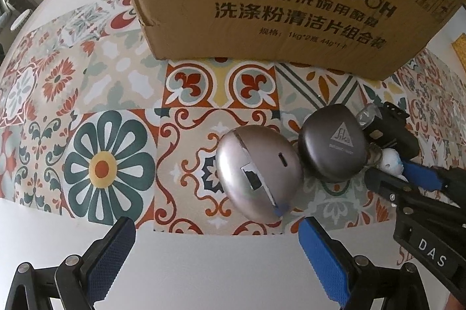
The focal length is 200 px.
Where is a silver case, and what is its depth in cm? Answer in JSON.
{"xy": [258, 168], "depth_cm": 11.1}
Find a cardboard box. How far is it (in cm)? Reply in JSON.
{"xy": [285, 0], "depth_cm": 8.7}
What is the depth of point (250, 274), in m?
0.127
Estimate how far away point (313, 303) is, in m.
0.120
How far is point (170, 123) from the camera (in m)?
0.148
